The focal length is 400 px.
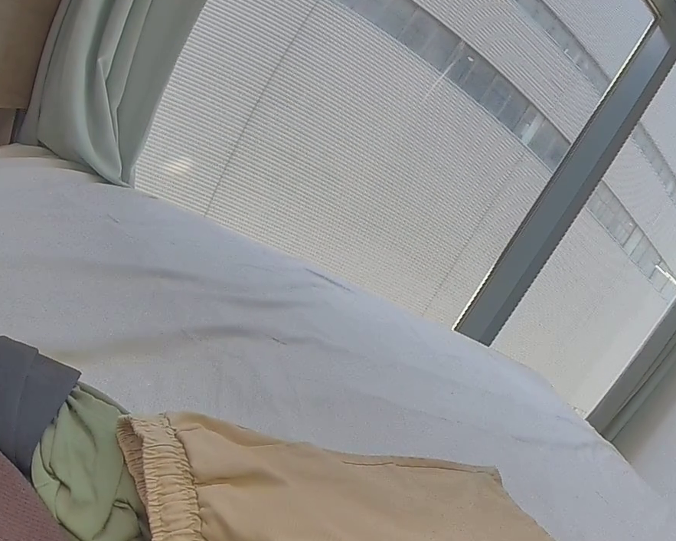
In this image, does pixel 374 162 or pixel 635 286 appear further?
pixel 635 286

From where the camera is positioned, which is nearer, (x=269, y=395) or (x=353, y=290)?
(x=269, y=395)

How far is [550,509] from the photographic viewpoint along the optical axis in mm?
449

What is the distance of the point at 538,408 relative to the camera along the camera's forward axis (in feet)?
3.139

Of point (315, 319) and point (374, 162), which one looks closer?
point (315, 319)

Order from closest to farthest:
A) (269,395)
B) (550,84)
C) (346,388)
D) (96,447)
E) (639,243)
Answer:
(96,447), (269,395), (346,388), (550,84), (639,243)

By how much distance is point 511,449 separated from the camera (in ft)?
1.944

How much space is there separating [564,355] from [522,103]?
107.8cm

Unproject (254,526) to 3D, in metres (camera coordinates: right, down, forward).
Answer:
(-0.050, 0.133, 0.182)

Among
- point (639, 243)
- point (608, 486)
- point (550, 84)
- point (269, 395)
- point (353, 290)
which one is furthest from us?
point (639, 243)

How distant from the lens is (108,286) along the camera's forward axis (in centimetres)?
45.7

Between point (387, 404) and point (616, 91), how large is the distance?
5.020 feet

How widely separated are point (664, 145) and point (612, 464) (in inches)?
55.05

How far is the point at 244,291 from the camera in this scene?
67.2cm

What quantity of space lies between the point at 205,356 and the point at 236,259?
41.6 cm

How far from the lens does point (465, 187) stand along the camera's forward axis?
4.431ft

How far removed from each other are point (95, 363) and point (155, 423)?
0.132 metres

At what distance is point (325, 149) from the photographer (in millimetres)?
1206

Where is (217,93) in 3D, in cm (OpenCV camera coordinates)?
(-32.7, -48.5, 107.8)

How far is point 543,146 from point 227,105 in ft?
3.473

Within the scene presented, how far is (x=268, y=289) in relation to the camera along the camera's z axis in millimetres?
750

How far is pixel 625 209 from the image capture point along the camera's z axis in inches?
56.45

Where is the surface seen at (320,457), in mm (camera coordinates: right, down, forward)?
(-18, 154, 307)
